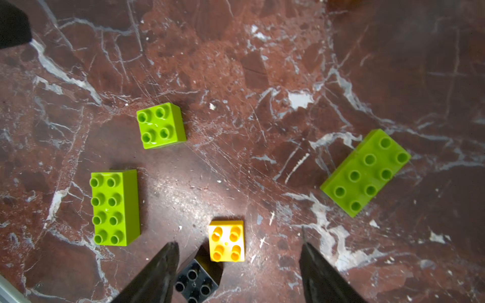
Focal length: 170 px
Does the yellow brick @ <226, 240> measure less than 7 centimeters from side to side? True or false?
True
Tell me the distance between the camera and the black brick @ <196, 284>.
The distance between the lens and the black brick @ <196, 284> is 14.9 centimeters.
